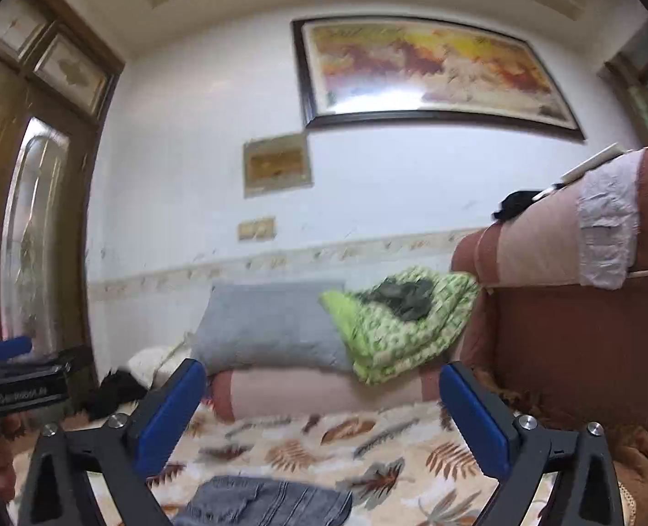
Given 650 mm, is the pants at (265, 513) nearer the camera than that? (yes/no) Yes.
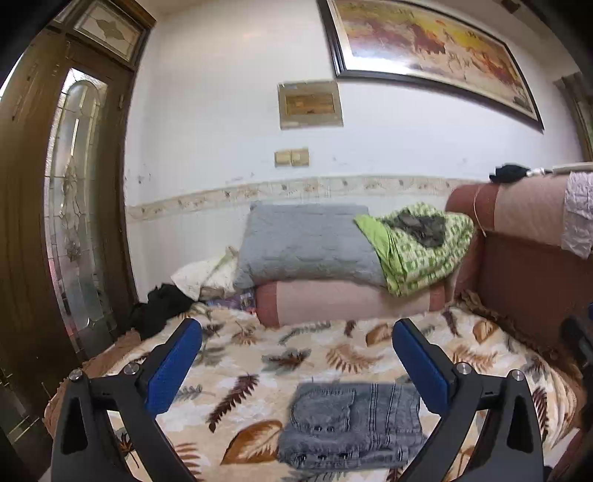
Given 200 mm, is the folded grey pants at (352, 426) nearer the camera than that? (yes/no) No.
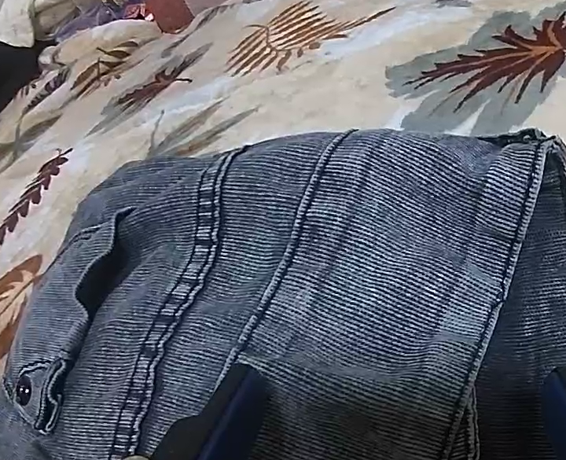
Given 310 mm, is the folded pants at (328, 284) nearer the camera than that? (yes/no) Yes.
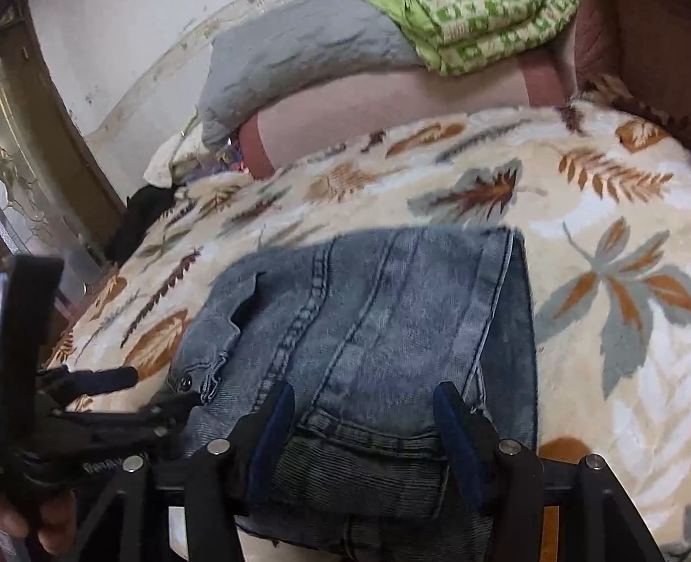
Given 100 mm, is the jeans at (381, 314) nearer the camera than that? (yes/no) No.
